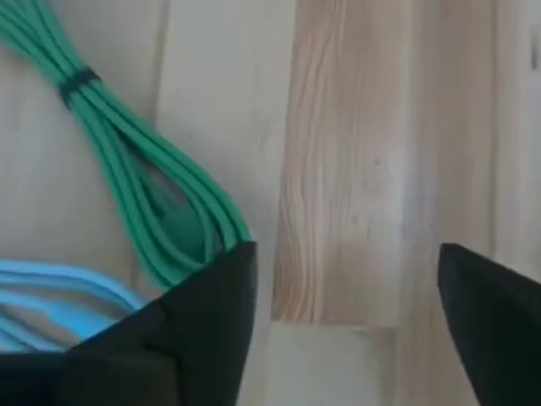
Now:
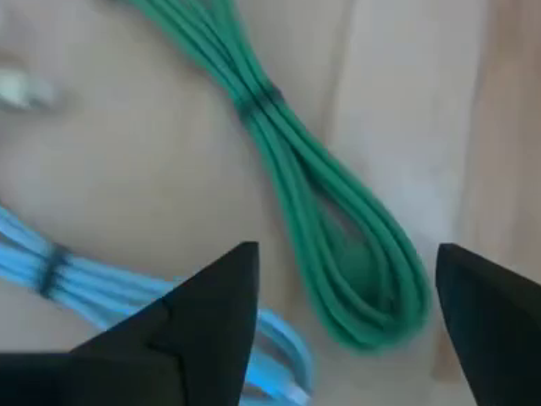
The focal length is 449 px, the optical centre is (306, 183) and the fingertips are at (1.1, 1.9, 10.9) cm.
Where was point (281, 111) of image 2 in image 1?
[100, 90]
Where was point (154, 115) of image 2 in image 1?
out of view
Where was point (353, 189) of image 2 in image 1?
[177, 160]
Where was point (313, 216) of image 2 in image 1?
[136, 184]
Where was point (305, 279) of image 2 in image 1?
[131, 242]
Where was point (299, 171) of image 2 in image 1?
[121, 143]
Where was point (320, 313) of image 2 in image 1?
[148, 271]
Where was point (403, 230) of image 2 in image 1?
[227, 193]
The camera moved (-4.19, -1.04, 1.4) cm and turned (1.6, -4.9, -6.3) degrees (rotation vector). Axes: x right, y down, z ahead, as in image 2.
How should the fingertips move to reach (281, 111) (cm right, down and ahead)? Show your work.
In image 1: (100, 90)
Lens distortion: small
Without the rotation = (100, 90) rotated by (-1.6, 4.9, 6.3) degrees = (156, 87)
Disparity in x = 156 − 281 = -125 px
Pixels from centre = 156 − 306 = -150 px
Depth = (focal length × move right − pixels from centre × move ahead) ÷ disparity = (449 × (-4.19) − (-150) × 1.4) ÷ (-125) = (-1881.31 − (-210)) ÷ (-125) = -1671.31 ÷ (-125) = 13.4 cm
Right of the camera = (x − centre x) × depth ÷ focal length = (281 − 306) × 13.4 ÷ 449 = -0.7 cm
Down from the camera = (y − centre y) × depth ÷ focal length = (111 − 183) × 13.4 ÷ 449 = -2.1 cm
Offset = (right, down, depth) − fingertips = (-0.7, -2.1, 13.4) − (1.1, 1.9, 10.9) = (-1.8, -4.0, 2.5) cm
Is that point where the fingertips would close? no
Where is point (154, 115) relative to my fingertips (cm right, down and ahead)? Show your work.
In image 1: out of view, so can't triangulate
Depth by eye ≈ 13.8 cm
Right of the camera = (x − centre x) × depth ÷ focal length = (154 − 306) × 13.8 ÷ 449 = -4.7 cm
Down from the camera = (y − centre y) × depth ÷ focal length = (115 − 183) × 13.8 ÷ 449 = -2.1 cm
Offset = (right, down, depth) − fingertips = (-4.7, -2.1, 13.8) − (1.1, 1.9, 10.9) = (-5.8, -4.0, 2.9) cm
Is that point where the fingertips would close? no
